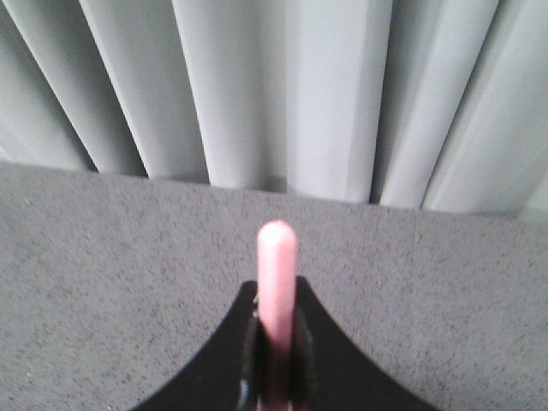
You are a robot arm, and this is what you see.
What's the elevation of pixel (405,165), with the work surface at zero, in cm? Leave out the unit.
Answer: 5.6
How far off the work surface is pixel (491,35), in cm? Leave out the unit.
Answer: 18.4
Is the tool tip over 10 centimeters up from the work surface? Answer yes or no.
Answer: yes
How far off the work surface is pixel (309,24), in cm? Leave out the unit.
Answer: 18.8
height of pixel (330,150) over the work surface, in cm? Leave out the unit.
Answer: 6.5
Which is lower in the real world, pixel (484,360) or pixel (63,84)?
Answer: pixel (484,360)
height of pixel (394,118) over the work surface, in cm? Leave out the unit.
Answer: 9.7
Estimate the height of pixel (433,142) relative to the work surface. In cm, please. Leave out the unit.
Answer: 8.9
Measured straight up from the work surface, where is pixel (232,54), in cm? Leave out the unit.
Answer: 15.7
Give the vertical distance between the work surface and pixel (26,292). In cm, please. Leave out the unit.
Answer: 0.0
